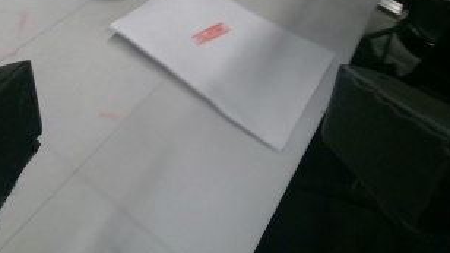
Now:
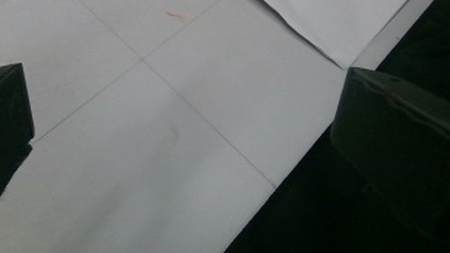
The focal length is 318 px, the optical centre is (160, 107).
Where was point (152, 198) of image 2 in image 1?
out of view
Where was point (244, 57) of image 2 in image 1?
[182, 153]
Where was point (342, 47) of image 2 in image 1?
[275, 129]
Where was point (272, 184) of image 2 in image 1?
out of view
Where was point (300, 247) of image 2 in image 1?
out of view
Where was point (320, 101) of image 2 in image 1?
[261, 191]
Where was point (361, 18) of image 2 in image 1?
[287, 97]
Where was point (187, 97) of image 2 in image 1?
[127, 208]
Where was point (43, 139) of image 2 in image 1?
out of view
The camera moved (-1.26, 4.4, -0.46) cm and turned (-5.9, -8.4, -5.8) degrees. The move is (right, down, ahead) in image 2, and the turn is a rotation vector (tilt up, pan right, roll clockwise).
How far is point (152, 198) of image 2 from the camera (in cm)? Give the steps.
Match in image 1: out of view, so can't triangulate
Estimated depth: about 16.4 cm
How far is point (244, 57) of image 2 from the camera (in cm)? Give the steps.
Match in image 1: (182, 153)
Lens distortion: small
Without the rotation = (182, 153) rotated by (5.9, 8.4, 5.8) degrees = (226, 125)
Shift in y = 125 - 57 = 68 px
Pixels from centre = 125 - 107 = 18 px
Depth = (focal length * move down - pixels from centre * move ahead) / shift = (318 * 4.4 - 18 * (-0.46)) / 68 = (1399.2 - (-8.28)) / 68 = 1407.48 / 68 = 20.7 cm
